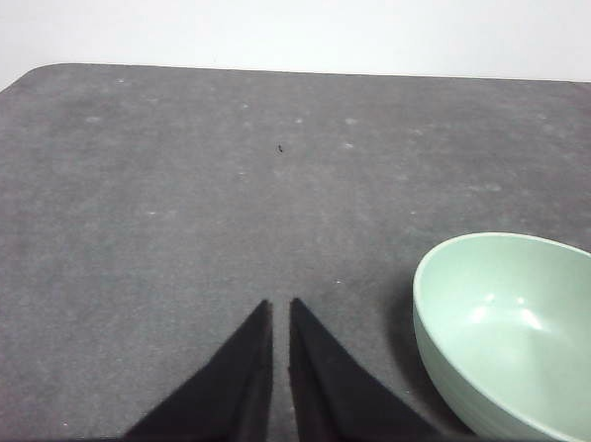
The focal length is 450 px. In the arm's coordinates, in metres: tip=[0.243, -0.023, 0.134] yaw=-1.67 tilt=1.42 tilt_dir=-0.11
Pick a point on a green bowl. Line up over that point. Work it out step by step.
Green bowl: at (507, 334)
Spot straight below the gripper: below the image
Offset right in the image ≈ 0.138 m
Offset up in the image ≈ 0.105 m
Image right, in the arm's axes = (cos(yaw), sin(yaw)) = (cos(-1.67), sin(-1.67)) = (-0.099, -0.995)
Image up, in the arm's axes = (-sin(yaw), cos(yaw)) = (0.995, -0.099)
Move = offset right · image right + offset up · image up = 0.138 · (-0.099, -0.995) + 0.105 · (0.995, -0.099) = (0.091, -0.148) m
Target = tip + move = (0.243, -0.023) + (0.091, -0.148) = (0.334, -0.171) m
Length of the move = √(0.091² + (-0.148)²) = 0.174 m
Lined up before moving (within 0.02 m)? 0.174 ≥ 0.02, so no
